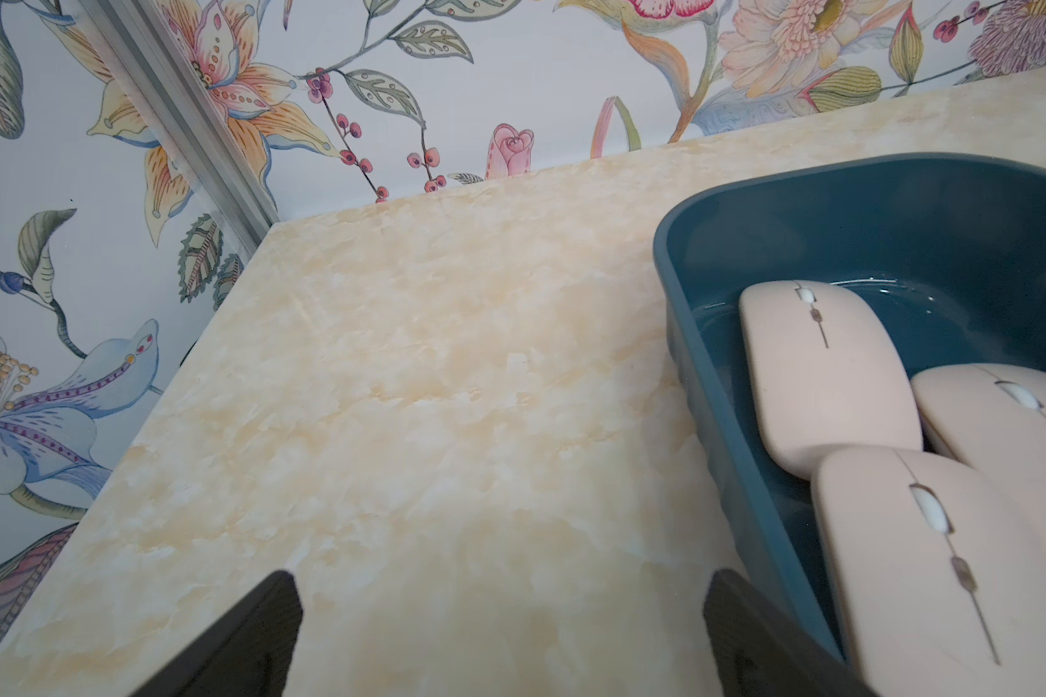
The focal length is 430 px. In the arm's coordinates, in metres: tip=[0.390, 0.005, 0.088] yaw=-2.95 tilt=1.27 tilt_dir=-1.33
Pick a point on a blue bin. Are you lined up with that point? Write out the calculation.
Blue bin: pixel (977, 249)
Spot straight below the gripper: (548, 680)
Gap right in the image ≈ 0.216 m
Gap up in the image ≈ 0.140 m
Image right, in the arm's axes = (cos(yaw), sin(yaw)) = (cos(-2.95), sin(-2.95)) = (-0.982, -0.190)
Image up, in the arm's axes = (-sin(yaw), cos(yaw)) = (0.190, -0.982)
Move = gap right × image right + gap up × image up = 0.216 × (-0.982, -0.190) + 0.140 × (0.190, -0.982) = (-0.186, -0.179) m
Goal = tip + move = (0.390, 0.005) + (-0.186, -0.179) = (0.204, -0.174) m
Length of the move = √((-0.186)² + (-0.179)²) = 0.258 m
Lined up (within 0.02 m)? 0.258 ≥ 0.02, so no
